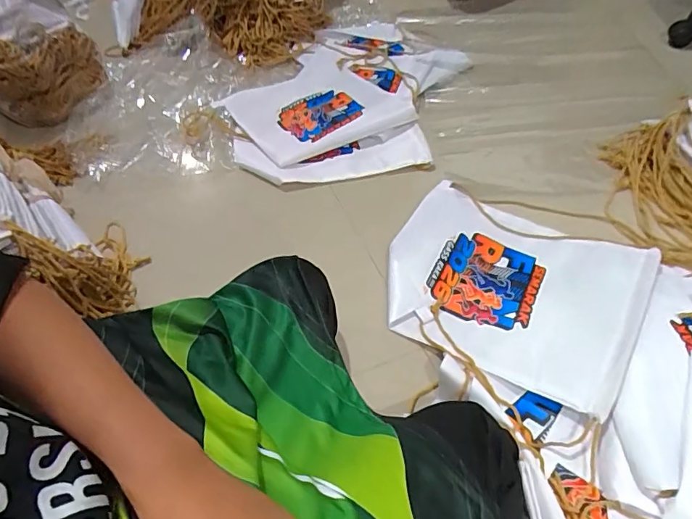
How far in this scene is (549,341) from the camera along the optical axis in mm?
681

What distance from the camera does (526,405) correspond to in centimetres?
64.4

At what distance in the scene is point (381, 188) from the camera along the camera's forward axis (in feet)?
2.965

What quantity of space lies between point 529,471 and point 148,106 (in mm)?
953

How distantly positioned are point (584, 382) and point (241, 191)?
649mm

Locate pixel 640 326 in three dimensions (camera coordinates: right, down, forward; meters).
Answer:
(0.404, 0.092, 0.668)

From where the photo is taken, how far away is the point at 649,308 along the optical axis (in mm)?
693

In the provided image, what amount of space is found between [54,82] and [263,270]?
72.0 centimetres

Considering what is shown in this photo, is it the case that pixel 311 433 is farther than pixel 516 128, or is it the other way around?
pixel 516 128

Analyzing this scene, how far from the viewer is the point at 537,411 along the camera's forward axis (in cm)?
63.8

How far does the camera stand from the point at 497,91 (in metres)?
1.039

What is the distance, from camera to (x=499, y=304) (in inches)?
29.10

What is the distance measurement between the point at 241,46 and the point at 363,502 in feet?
3.440

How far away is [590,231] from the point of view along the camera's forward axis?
829 mm

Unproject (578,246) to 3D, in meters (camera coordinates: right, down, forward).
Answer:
(0.387, -0.022, 0.809)

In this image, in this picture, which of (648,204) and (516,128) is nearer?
(648,204)

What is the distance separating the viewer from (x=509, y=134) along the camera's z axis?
3.315 ft

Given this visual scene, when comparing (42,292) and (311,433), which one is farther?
(311,433)

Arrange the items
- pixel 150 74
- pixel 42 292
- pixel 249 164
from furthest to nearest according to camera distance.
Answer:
1. pixel 150 74
2. pixel 249 164
3. pixel 42 292

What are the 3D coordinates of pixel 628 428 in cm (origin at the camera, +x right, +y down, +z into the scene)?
(34.3, 20.5, 59.1)

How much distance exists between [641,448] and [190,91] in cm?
100.1

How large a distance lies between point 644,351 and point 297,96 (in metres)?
0.787

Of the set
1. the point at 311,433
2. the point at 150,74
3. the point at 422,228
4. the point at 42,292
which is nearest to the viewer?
the point at 42,292
